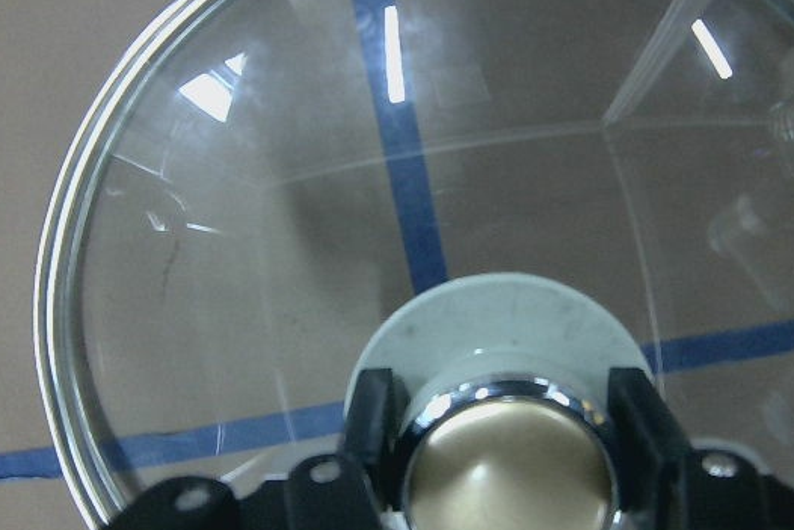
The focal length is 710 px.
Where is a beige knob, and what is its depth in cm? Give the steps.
Pixel: (509, 480)
Edges: (407, 485), (611, 497)
Size in the image = √((611 − 407)² + (497 − 485)²) = 204 px
Actual size ≈ 3.8 cm
Distance from the camera = focal length × actual size / size in the image = 710 × 3.8 / 204 = 13.2 cm
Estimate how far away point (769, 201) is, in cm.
18.8
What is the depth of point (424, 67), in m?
0.18
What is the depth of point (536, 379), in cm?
13.6
